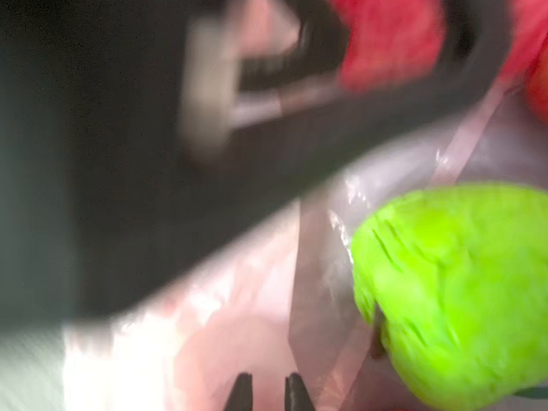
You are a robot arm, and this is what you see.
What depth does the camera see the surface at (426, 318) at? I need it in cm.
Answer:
9.0
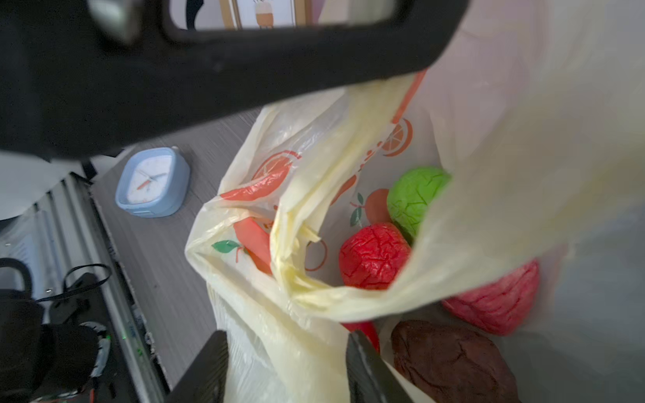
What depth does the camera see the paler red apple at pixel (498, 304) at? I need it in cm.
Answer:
20.0
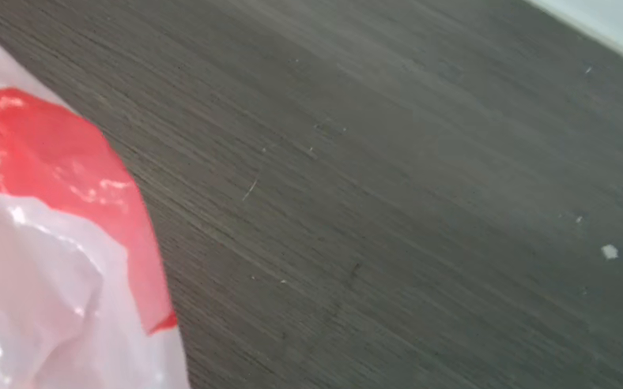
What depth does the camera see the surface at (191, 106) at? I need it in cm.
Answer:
27.6
